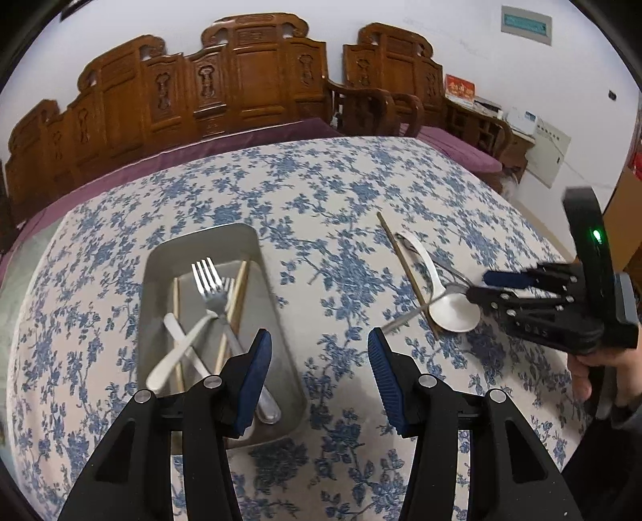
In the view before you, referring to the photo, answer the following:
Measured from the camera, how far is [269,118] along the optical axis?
1001mm

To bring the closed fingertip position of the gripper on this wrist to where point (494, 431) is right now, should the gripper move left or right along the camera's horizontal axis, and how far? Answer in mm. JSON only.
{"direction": "right", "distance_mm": 51}

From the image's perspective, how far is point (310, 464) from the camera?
14.7 cm

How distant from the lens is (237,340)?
211 mm

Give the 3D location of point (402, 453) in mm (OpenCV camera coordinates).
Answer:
(66, 146, 152)

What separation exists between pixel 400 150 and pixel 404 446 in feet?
2.078

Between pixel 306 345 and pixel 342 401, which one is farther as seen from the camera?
pixel 306 345

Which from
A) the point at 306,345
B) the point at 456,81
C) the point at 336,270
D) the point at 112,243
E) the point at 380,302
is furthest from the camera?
the point at 456,81

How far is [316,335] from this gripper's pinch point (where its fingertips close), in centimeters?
9.7

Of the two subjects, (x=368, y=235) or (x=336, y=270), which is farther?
(x=368, y=235)

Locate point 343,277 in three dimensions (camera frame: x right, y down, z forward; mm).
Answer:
(25, 5, 273)

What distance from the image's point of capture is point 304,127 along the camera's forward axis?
3.217 feet

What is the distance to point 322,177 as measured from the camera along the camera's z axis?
427 mm

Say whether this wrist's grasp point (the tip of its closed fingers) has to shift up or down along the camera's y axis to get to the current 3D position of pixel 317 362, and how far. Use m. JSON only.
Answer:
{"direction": "down", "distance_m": 0.044}

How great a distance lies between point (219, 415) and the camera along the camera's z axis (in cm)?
6.4

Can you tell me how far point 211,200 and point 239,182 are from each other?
69 millimetres

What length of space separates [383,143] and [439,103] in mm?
1111

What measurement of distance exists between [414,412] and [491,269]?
0.316m

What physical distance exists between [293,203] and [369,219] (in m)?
0.118

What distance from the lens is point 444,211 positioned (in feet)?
1.240

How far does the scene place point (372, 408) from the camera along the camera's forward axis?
0.180 m

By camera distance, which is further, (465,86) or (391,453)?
(465,86)

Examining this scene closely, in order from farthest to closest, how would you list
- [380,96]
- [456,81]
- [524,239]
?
[456,81] > [380,96] > [524,239]

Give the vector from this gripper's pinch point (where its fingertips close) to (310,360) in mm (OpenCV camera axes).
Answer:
(-8, 43, 78)

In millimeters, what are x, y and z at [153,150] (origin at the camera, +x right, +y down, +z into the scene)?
(-795, -584, 868)

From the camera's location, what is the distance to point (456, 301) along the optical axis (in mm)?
244

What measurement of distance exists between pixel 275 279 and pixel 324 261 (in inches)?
2.43
